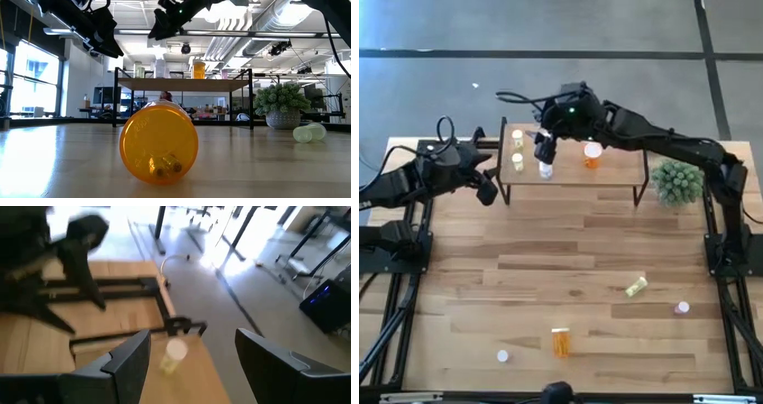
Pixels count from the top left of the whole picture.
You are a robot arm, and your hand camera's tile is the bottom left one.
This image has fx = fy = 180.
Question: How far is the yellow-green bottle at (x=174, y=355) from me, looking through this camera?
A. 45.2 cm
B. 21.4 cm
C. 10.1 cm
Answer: B

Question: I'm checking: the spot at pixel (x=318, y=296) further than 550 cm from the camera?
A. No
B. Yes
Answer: A

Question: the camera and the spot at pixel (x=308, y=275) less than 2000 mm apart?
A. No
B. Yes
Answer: A

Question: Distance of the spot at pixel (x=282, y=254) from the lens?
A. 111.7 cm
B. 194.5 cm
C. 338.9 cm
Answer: C

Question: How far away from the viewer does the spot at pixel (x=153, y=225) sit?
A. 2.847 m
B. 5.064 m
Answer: A

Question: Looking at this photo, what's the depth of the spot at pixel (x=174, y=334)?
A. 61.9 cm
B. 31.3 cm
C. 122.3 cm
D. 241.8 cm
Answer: B

